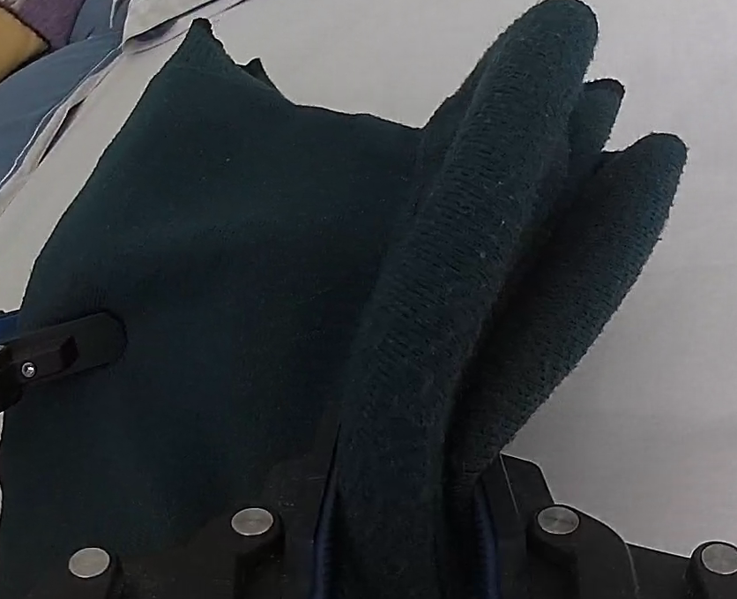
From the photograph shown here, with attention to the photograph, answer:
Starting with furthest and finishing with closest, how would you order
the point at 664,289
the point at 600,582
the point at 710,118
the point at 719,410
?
the point at 710,118 → the point at 664,289 → the point at 719,410 → the point at 600,582

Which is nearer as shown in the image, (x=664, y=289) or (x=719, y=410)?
(x=719, y=410)

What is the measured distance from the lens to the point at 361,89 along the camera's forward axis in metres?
0.446

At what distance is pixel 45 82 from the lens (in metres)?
0.889

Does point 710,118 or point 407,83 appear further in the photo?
point 407,83

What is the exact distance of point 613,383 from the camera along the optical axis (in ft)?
0.762

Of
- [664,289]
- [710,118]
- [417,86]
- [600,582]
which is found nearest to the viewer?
[600,582]

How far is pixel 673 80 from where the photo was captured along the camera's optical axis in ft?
1.008

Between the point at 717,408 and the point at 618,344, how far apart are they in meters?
0.058

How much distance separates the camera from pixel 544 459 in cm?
22.9

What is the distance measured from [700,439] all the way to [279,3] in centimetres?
69.7

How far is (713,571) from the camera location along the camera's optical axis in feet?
0.199

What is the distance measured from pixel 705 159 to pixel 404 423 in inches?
11.03

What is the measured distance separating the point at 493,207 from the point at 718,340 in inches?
7.73

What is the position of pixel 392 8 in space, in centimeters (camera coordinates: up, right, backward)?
(30.0, 2.1, -51.1)

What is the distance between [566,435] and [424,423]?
0.554 feet

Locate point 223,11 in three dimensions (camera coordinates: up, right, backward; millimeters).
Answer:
(443, -232, -749)

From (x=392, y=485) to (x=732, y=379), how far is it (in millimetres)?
198

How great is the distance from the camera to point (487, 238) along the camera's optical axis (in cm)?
8.6

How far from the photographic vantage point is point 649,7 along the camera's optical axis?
355 millimetres

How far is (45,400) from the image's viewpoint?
0.193 meters

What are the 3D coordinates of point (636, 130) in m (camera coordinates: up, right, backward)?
(0.105, 0.166, -0.301)

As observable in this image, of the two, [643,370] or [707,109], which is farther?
[707,109]
